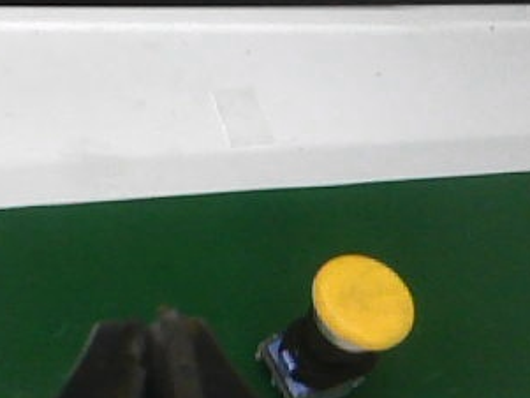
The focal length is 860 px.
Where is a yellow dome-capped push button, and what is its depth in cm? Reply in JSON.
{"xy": [363, 302], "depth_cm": 30.7}
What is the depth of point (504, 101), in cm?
59.6
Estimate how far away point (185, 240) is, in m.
0.404
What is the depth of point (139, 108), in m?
0.534
